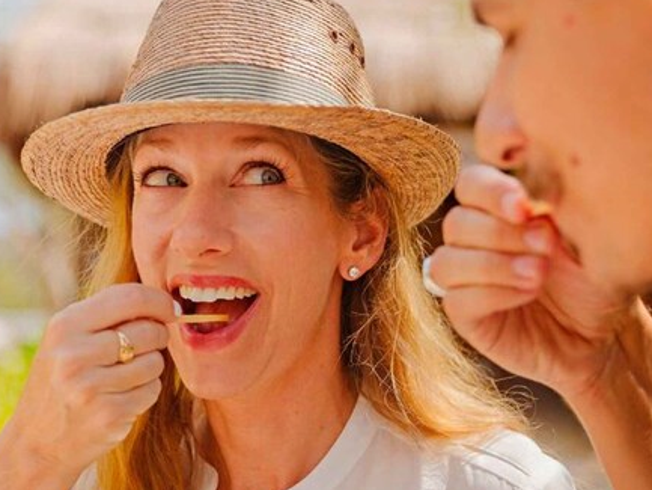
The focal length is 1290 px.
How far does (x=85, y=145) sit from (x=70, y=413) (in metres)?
0.72

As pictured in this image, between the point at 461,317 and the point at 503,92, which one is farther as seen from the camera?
the point at 461,317

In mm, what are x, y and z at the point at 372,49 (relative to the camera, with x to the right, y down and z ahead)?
(312, -1310, 8649)

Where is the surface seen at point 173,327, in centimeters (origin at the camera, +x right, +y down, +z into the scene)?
(-26, 14, 219)

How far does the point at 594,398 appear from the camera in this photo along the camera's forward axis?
1.65 meters

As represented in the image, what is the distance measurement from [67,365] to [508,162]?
84cm

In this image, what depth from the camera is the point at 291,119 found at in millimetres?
2223

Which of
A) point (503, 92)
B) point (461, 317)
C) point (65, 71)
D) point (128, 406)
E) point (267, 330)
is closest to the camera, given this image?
point (503, 92)

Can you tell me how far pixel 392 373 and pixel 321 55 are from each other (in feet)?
2.05

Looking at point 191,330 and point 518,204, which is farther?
point 191,330

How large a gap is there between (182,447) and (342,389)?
0.33 m

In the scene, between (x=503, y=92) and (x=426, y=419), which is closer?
(x=503, y=92)

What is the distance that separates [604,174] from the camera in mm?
1183

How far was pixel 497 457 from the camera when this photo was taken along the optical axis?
7.58 ft

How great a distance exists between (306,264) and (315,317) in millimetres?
115

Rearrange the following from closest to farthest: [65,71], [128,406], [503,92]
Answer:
[503,92] < [128,406] < [65,71]

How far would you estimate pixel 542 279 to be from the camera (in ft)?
4.93

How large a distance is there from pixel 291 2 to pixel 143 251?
525mm

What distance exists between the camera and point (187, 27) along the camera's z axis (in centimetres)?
231

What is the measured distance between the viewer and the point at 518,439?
239 centimetres

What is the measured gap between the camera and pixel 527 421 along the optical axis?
2.67 metres

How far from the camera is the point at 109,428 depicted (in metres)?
1.91

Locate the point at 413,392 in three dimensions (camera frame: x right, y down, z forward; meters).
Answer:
(0.17, 0.28, 2.46)
